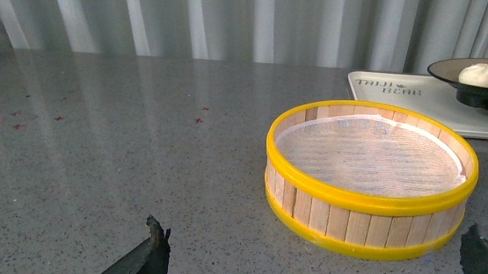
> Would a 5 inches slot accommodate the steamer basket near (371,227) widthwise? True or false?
False.
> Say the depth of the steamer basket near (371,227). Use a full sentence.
From the viewpoint of this photo, the steamer basket near (371,227) is 11.6 inches away.
